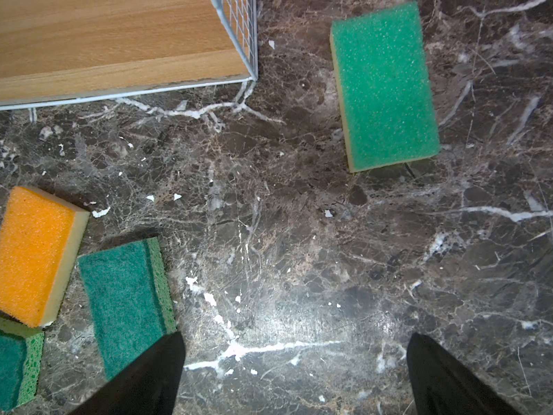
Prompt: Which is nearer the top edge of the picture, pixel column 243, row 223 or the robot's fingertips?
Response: pixel column 243, row 223

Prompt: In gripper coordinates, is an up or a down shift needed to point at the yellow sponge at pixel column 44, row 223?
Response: down

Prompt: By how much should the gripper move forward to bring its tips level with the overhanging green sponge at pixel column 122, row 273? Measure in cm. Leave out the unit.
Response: 10.8

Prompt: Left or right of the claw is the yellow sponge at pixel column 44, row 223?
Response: left

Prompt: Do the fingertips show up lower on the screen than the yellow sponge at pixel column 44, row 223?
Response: yes

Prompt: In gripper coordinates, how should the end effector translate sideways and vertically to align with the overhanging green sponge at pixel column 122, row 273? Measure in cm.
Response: left 16.2; down 5.6

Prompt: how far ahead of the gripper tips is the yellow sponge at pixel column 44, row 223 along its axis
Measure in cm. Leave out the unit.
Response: 13.6

